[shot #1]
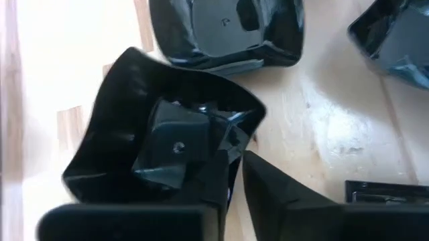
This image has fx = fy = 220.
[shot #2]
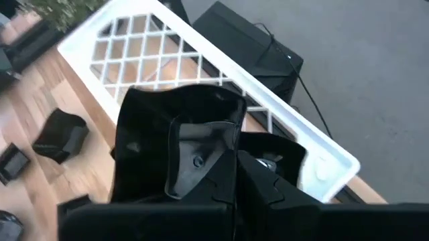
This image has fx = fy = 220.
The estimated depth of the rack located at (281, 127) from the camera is 21 centimetres.
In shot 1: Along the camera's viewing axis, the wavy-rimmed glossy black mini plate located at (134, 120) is 15 centimetres out.
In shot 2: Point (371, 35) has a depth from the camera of 123 centimetres.
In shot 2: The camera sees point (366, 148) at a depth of 106 centimetres.
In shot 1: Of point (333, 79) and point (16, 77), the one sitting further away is point (16, 77).
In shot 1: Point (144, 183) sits 14 centimetres from the camera.
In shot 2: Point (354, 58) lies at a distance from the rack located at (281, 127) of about 129 centimetres.
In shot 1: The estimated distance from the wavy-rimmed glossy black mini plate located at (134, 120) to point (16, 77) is 15 centimetres.
